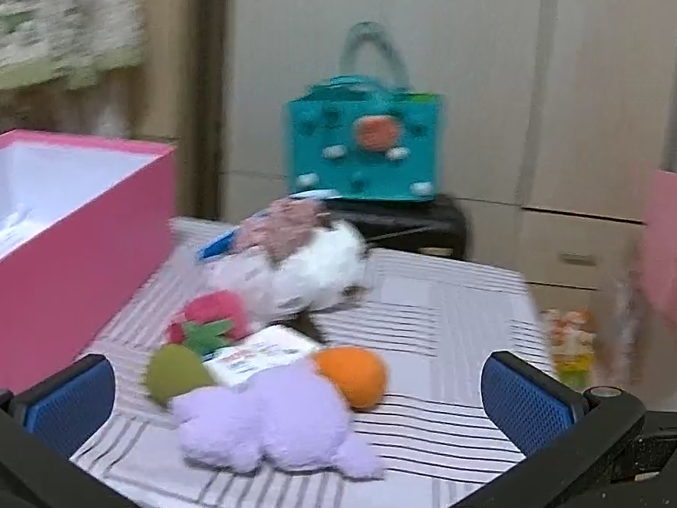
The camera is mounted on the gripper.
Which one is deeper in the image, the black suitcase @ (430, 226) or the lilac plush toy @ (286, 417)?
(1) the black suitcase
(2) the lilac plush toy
(1) the black suitcase

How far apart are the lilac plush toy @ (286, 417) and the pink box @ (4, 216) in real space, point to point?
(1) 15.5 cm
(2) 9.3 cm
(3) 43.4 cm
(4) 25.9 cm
(3) 43.4 cm

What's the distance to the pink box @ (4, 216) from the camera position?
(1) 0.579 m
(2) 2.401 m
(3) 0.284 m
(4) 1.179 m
(1) 0.579 m

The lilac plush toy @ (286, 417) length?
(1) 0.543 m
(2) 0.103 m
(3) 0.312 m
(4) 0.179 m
(2) 0.103 m

